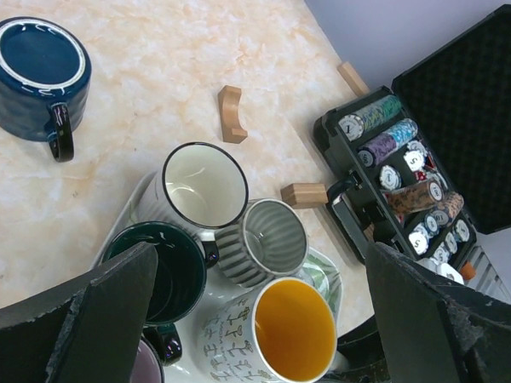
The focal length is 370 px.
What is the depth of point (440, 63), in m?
0.62
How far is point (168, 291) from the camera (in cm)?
38.5
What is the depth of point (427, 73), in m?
0.63
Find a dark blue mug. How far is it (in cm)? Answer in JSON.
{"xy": [37, 63], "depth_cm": 31.7}
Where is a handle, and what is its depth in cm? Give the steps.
Position in the image: (61, 144)
Endpoints: (56, 104), (63, 162)
Apparent size = √((63 - 56)² + (162 - 104)²) = 58 px
Real size ≈ 5.7 cm
Depth = focal length × real size / apparent size = 370 × 5.7 / 58 = 36.4 cm
